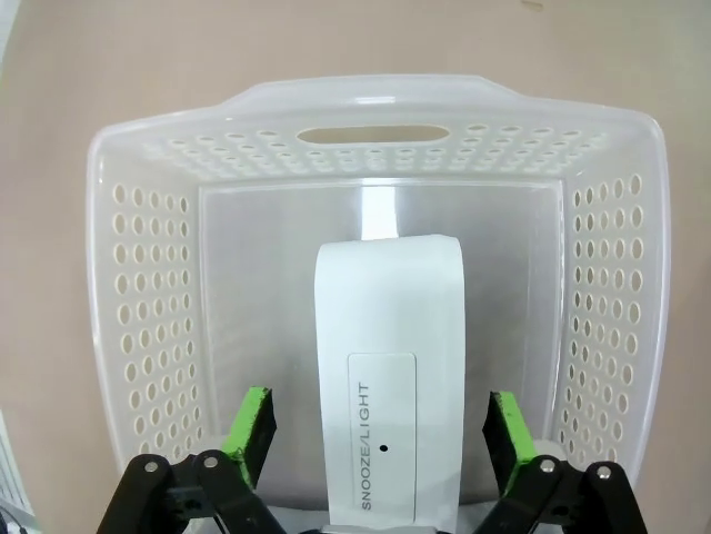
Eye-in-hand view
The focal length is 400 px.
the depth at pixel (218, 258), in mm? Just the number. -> 203
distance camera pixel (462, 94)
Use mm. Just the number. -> 100
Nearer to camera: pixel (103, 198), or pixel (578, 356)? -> pixel (103, 198)
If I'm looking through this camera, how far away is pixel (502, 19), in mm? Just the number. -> 166
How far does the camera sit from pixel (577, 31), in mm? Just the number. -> 157
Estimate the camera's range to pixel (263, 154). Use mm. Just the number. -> 155
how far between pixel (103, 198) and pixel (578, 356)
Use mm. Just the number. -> 211
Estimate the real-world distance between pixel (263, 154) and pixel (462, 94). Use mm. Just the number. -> 85
